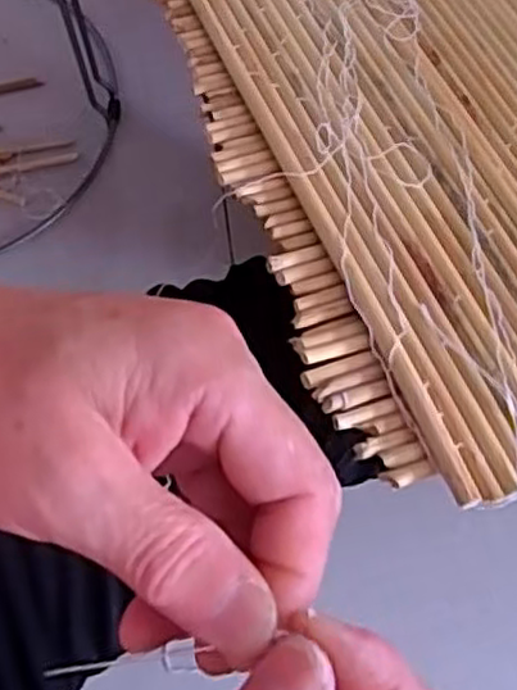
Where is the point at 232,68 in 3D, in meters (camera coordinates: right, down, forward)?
(-0.014, -0.151, 0.431)

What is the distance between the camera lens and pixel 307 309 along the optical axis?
383 millimetres

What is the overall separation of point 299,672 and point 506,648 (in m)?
0.512

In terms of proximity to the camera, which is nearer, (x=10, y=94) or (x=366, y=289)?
(x=366, y=289)

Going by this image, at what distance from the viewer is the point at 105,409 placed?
188 mm

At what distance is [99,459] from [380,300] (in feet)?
0.708

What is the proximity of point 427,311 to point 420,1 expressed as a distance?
206 mm

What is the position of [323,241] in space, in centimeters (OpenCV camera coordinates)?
(3.1, -5.0, 39.2)

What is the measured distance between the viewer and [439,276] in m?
0.386

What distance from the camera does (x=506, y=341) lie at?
1.237 feet

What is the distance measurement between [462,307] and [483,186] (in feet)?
0.237

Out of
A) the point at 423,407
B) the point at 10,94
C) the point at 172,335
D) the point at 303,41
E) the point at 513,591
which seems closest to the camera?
the point at 172,335

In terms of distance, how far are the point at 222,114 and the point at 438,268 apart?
13.9 cm

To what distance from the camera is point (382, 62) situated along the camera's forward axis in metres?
0.438

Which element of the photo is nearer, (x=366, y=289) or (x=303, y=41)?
(x=366, y=289)

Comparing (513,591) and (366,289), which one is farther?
(513,591)

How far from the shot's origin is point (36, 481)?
0.181 meters

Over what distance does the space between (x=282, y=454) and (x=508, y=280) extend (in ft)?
0.767

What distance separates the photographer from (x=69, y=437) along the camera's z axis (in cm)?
18.2

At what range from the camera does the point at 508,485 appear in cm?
35.1

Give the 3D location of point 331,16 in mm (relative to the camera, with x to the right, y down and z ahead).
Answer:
(43, -188, 449)

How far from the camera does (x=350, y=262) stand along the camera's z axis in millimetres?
382

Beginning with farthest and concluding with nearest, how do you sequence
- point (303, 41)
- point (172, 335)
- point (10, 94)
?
point (10, 94), point (303, 41), point (172, 335)
